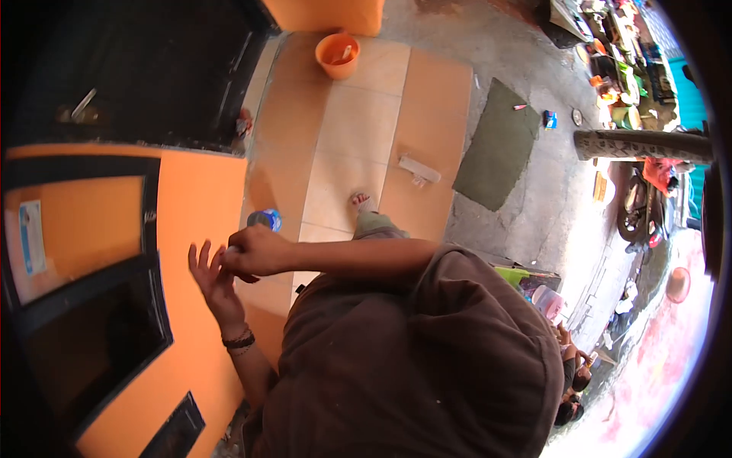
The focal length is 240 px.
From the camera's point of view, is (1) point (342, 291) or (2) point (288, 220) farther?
(2) point (288, 220)

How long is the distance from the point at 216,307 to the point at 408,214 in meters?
1.084

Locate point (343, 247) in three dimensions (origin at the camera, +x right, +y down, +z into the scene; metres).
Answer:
(-0.022, 0.034, 0.304)

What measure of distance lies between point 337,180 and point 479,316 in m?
1.151

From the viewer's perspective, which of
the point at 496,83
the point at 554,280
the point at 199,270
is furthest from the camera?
the point at 496,83

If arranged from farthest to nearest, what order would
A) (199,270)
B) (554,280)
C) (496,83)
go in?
(496,83) → (554,280) → (199,270)

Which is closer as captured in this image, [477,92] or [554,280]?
[554,280]

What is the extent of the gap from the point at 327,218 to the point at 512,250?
119.4 cm

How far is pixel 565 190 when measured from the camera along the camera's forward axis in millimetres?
1286

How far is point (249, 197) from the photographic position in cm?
126.4

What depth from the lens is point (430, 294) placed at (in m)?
0.245

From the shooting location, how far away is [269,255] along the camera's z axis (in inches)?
11.23

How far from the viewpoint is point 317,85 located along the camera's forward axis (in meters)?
1.199

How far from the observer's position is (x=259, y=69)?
1.117 metres

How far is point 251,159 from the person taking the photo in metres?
1.248

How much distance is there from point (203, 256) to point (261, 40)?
1.375 meters

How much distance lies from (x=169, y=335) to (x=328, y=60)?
5.111 feet

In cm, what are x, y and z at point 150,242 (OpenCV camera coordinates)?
(-73.0, 7.5, 56.6)

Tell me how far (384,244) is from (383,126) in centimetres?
104.7

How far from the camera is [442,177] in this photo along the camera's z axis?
47.44 inches

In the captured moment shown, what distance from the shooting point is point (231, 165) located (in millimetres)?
1029

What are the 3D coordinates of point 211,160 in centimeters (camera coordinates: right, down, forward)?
(-64.1, -26.0, 83.9)
